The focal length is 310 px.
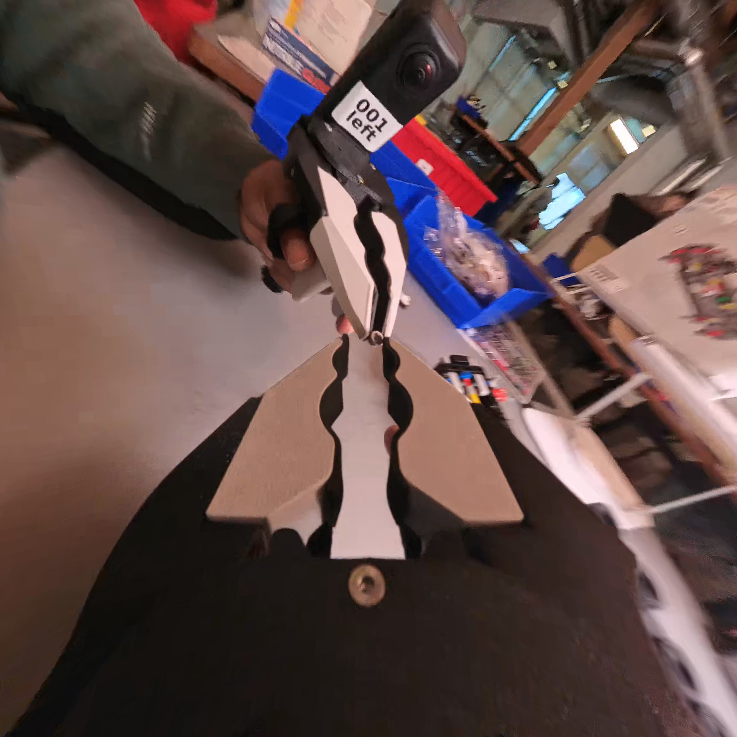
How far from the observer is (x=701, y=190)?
3685 millimetres

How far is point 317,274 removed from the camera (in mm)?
176

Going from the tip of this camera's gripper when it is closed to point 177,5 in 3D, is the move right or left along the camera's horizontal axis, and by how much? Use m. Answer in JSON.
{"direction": "left", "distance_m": 0.355}

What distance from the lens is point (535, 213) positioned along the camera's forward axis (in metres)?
4.765

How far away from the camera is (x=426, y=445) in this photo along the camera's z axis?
7.9 cm

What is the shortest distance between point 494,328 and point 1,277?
0.637 m

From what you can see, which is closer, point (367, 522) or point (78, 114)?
point (367, 522)

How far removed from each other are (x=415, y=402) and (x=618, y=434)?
7.294 feet

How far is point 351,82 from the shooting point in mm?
187

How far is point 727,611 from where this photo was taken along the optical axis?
949 mm

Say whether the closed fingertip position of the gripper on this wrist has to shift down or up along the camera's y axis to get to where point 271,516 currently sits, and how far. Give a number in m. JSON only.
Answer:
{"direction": "down", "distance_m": 0.045}

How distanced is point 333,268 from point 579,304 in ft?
7.314

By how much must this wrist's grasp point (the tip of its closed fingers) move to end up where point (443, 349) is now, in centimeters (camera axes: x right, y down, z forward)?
(10.3, -1.1, 27.5)

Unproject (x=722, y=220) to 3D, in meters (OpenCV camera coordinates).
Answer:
(0.452, -0.189, 0.394)

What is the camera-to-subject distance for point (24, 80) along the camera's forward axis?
0.737 feet

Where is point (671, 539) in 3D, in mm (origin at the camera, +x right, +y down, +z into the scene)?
(1573, 890, 1605)

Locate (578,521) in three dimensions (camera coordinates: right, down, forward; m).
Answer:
(0.043, 0.031, 0.063)

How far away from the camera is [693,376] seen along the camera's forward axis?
35.2 centimetres

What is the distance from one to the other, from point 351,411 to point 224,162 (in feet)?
0.720

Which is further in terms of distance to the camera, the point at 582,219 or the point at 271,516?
the point at 582,219

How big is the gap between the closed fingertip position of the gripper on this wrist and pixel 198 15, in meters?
0.868

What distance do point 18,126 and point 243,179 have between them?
178mm

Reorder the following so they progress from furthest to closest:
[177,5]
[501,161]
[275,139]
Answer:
[501,161] > [177,5] > [275,139]

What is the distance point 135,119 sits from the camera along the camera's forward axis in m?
0.234

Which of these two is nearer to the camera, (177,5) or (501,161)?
(177,5)

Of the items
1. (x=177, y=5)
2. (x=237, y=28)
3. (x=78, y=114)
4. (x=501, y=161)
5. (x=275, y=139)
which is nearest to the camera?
(x=78, y=114)

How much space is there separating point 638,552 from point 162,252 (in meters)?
0.622
